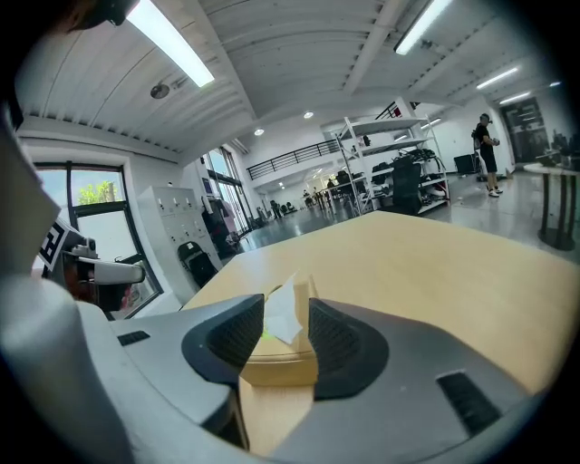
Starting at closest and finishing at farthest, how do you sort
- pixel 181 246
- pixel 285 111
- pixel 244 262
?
1. pixel 244 262
2. pixel 181 246
3. pixel 285 111

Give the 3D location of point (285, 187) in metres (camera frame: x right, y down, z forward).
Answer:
(-0.093, -1.432, 4.265)

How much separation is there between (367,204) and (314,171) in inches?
99.30

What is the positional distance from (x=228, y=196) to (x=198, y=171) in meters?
1.256

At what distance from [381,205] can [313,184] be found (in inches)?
111.64

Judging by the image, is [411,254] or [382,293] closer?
[382,293]

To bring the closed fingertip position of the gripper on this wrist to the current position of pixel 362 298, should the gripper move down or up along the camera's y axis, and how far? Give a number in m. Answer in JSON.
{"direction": "down", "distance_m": 0.075}

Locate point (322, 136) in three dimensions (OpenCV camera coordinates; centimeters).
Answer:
(115.1, -328.7, 407.9)

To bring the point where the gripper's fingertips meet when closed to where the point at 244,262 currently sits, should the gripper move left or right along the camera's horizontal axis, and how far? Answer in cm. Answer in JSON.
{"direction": "left", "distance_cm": 22.9}

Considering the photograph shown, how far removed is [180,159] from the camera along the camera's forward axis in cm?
219.5

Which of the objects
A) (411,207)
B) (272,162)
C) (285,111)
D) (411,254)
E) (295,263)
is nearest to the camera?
(411,254)

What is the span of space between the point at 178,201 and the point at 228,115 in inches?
65.60

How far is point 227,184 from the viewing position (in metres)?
4.028

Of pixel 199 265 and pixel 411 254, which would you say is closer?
pixel 411 254

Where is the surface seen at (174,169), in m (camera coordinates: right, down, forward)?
(-2.294, -1.239, 2.125)

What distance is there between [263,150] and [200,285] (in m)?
4.371

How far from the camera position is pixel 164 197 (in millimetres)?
1404

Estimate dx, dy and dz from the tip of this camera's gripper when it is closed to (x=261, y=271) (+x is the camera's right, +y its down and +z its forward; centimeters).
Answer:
(-10.1, 10.4, 41.3)

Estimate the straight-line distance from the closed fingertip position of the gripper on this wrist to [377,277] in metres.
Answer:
0.260

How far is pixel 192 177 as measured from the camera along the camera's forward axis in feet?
8.671

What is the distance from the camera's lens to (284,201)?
4.428m

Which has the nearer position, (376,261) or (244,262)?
(376,261)

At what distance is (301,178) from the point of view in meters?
4.218

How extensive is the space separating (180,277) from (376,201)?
289.8cm

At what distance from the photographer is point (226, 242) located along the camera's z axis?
113.65 inches

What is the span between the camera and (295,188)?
14.086 ft

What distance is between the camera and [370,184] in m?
1.778
